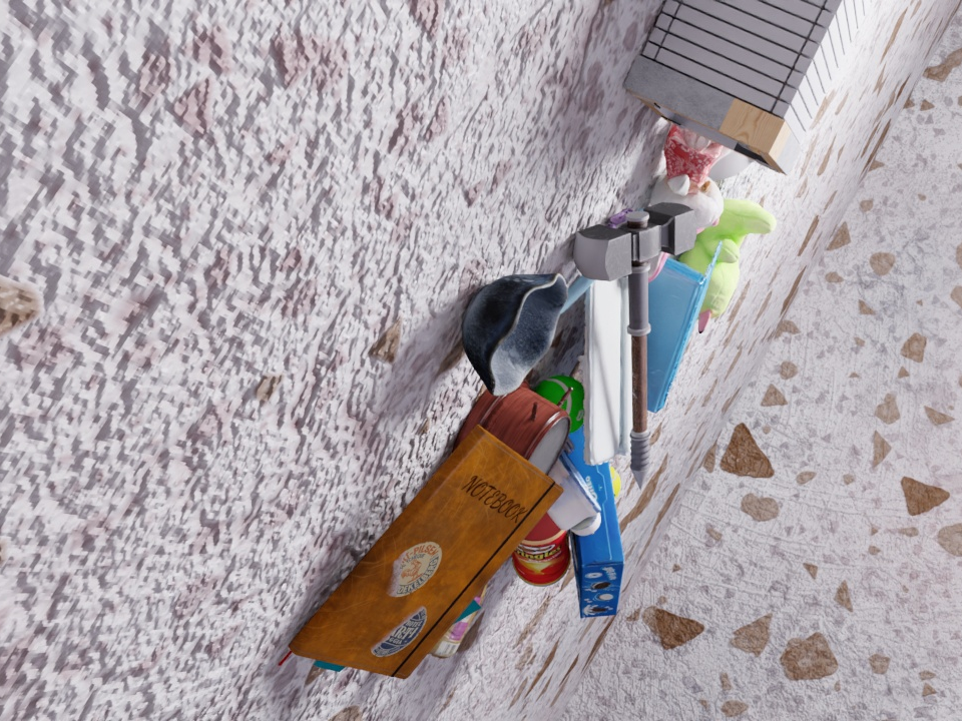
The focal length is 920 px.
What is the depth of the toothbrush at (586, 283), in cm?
93.5
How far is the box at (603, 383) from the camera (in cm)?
102.9
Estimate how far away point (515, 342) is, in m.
0.724
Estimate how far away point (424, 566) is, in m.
0.813
